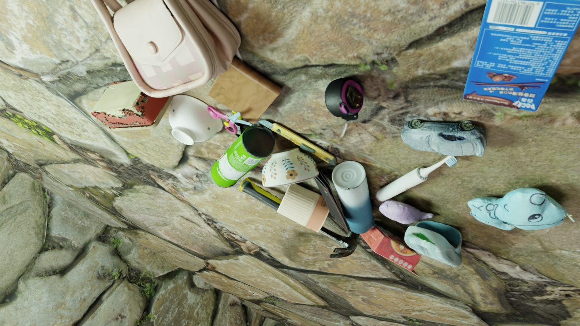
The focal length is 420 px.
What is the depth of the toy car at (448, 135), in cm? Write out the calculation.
Edge pixels: (401, 137), (486, 139)
Actual size across the view ~ 12.6 cm
Size in the image = sqrt((486 - 401)**2 + (139 - 137)**2) = 85 px
Distance = focal length * actual size / size in the image = 420 * 12.6 / 85 = 62.3 cm
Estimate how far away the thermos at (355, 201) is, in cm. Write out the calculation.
Edge pixels: (343, 162), (367, 231)
Actual size across the view ~ 15.2 cm
Size in the image = sqrt((367 - 343)**2 + (231 - 162)**2) = 73 px
Distance = focal length * actual size / size in the image = 420 * 15.2 / 73 = 87.5 cm
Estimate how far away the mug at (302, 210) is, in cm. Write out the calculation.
Edge pixels: (283, 196), (327, 217)
Actual size across the view ~ 11.3 cm
Size in the image = sqrt((327 - 283)**2 + (217 - 196)**2) = 49 px
Distance = focal length * actual size / size in the image = 420 * 11.3 / 49 = 96.9 cm
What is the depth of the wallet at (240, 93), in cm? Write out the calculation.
Edge pixels: (218, 75), (267, 108)
Actual size across the view ~ 10.1 cm
Size in the image = sqrt((267 - 218)**2 + (108 - 75)**2) = 59 px
Distance = focal length * actual size / size in the image = 420 * 10.1 / 59 = 71.9 cm
